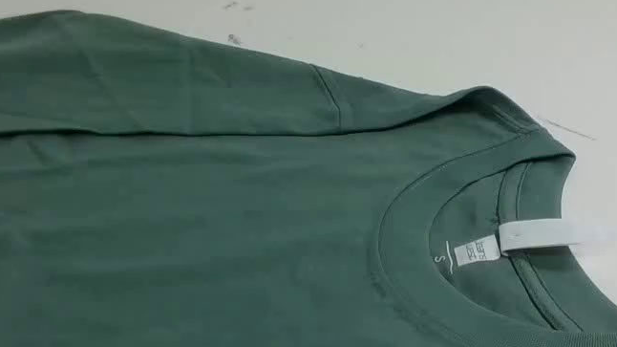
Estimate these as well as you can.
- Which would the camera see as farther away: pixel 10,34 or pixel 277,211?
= pixel 10,34
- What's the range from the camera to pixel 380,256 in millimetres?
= 387
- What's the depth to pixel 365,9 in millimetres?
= 647
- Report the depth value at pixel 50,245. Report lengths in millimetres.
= 419
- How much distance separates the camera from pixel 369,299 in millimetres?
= 364
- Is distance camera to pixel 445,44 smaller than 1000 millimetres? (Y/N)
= Y.
